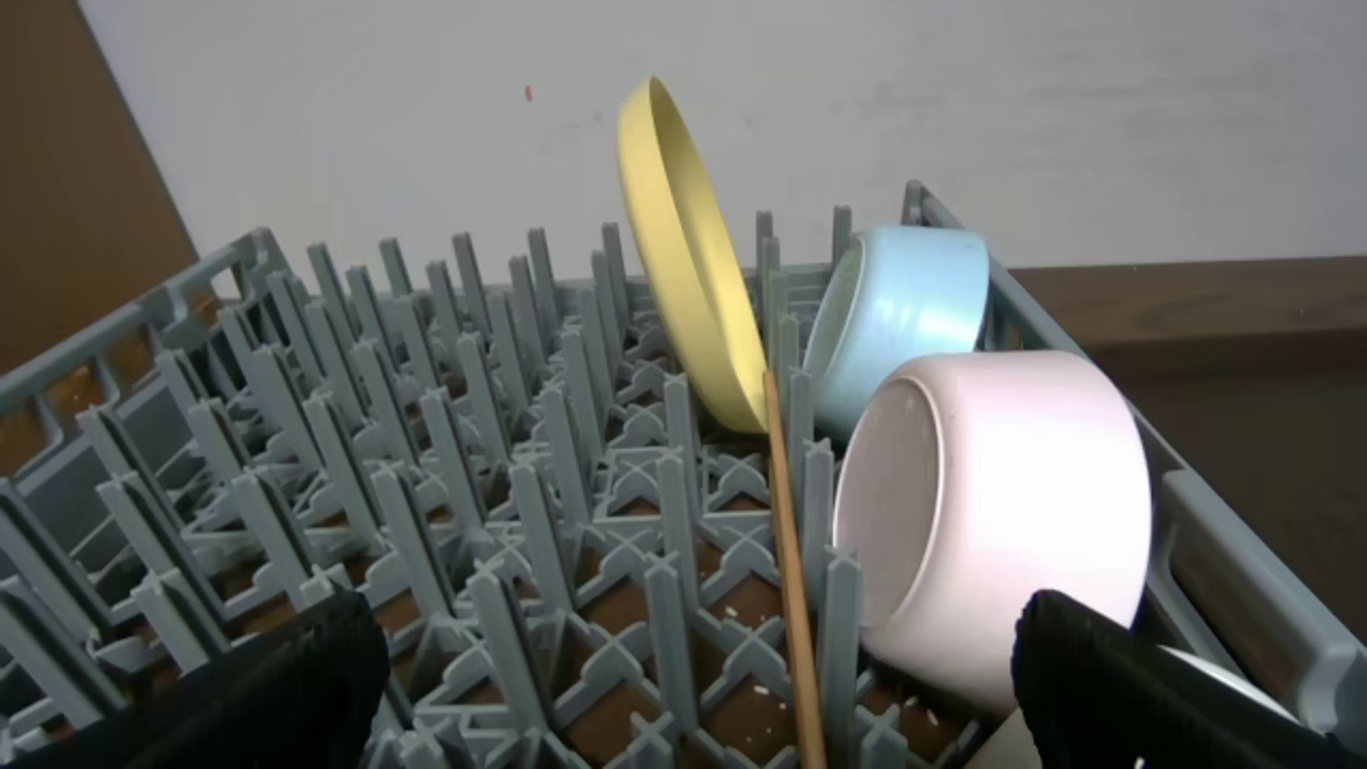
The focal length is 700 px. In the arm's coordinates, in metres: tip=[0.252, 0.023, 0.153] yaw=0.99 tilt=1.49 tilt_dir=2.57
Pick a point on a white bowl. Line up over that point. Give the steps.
White bowl: at (994, 477)
Spot straight below the gripper: below the image
Gap right in the image ≈ 0.078 m
Gap up in the image ≈ 0.080 m
Image right, in the arm's axes = (cos(yaw), sin(yaw)) = (cos(0.99), sin(0.99)) = (0.549, 0.836)
Image up, in the arm's axes = (-sin(yaw), cos(yaw)) = (-0.836, 0.549)
Move = gap right * image right + gap up * image up = 0.078 * (0.549, 0.836) + 0.080 * (-0.836, 0.549) = (-0.024, 0.109) m
New position = tip + move = (0.252, 0.023) + (-0.024, 0.109) = (0.228, 0.132) m
Length of the move = sqrt((-0.024)^2 + 0.109^2) = 0.112 m
Already lined up (within 0.02 m)? 0.112 >= 0.02, so no
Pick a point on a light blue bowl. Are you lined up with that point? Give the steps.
Light blue bowl: at (904, 302)
Spot straight below the gripper: below the image
Gap right in the image ≈ 0.086 m
Gap up in the image ≈ 0.199 m
Image right, in the arm's axes = (cos(yaw), sin(yaw)) = (cos(0.99), sin(0.99)) = (0.549, 0.836)
Image up, in the arm's axes = (-sin(yaw), cos(yaw)) = (-0.836, 0.549)
Move = gap right * image right + gap up * image up = 0.086 * (0.549, 0.836) + 0.199 * (-0.836, 0.549) = (-0.119, 0.181) m
New position = tip + move = (0.252, 0.023) + (-0.119, 0.181) = (0.133, 0.204) m
Length of the move = sqrt((-0.119)^2 + 0.181^2) = 0.217 m
Lined up (within 0.02 m)? 0.217 >= 0.02, so no
